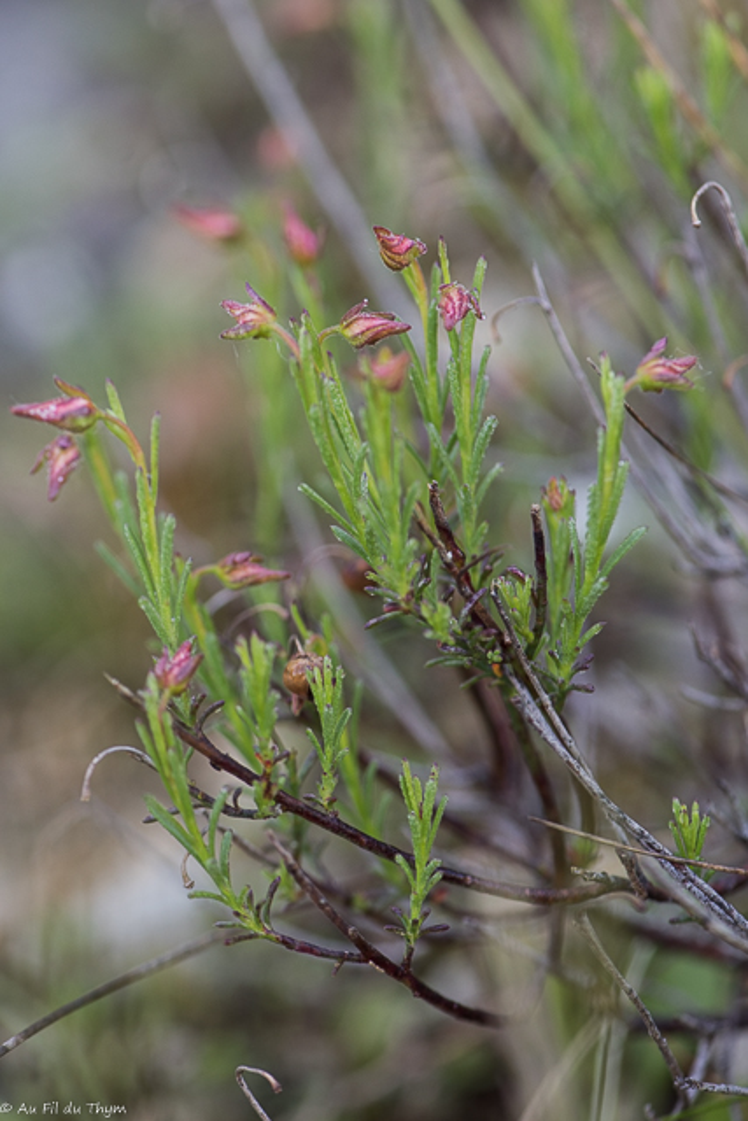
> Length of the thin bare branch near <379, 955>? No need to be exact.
Approx. 4 cm.
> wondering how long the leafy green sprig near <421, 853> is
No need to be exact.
Approx. 2 cm.
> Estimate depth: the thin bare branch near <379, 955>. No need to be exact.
Approx. 15 cm.
